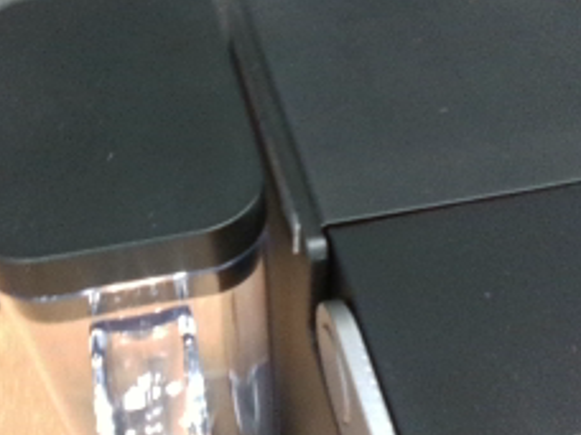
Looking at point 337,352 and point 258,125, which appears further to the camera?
point 258,125

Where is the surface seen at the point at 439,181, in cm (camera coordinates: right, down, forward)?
(3.8, -0.9, 19.9)

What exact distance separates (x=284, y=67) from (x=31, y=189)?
0.082m

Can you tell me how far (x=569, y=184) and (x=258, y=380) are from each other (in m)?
0.115

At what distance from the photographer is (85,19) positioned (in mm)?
248

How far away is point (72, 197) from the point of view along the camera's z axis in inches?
7.72

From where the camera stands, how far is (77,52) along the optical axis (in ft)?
0.777

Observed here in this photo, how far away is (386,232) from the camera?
18.8 cm

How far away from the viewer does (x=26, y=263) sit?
0.184 metres

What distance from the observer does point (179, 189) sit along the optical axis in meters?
0.197

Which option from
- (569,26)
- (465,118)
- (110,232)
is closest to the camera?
(110,232)

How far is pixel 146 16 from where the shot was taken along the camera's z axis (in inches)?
9.80

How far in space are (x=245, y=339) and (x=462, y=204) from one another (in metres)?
0.079

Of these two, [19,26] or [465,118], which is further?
[19,26]

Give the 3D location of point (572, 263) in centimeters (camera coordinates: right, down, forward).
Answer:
(6.4, 1.0, 18.2)

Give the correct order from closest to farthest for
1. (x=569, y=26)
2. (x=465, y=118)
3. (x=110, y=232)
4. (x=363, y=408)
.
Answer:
(x=363, y=408), (x=110, y=232), (x=465, y=118), (x=569, y=26)

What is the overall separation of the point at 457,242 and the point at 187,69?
9.6 centimetres

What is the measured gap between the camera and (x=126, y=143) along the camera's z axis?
0.209 m

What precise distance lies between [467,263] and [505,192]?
0.026 m

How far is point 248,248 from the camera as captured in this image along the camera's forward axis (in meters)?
0.201

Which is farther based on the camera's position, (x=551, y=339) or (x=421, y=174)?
(x=421, y=174)

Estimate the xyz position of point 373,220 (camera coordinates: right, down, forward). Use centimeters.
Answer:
(2.0, 0.1, 19.2)

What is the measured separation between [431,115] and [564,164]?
3.7cm
